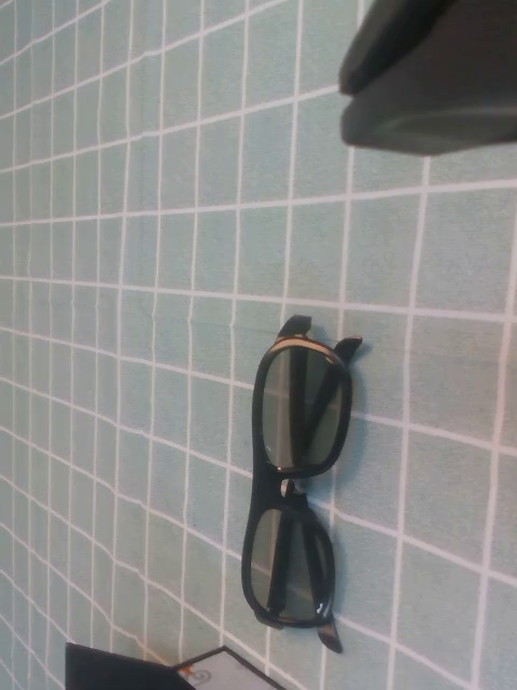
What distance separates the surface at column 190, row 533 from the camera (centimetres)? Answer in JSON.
{"answer_cm": 41.9}
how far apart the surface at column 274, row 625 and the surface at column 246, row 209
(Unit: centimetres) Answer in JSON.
{"answer_cm": 22.4}
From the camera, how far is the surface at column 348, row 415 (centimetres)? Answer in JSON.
{"answer_cm": 30.4}
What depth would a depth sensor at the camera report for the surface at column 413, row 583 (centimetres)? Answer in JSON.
{"answer_cm": 28.8}
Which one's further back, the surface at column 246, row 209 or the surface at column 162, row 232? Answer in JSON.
{"answer": "surface at column 162, row 232"}
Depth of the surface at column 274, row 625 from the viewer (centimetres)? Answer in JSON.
{"answer_cm": 35.0}
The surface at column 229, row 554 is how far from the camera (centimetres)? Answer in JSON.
{"answer_cm": 38.9}
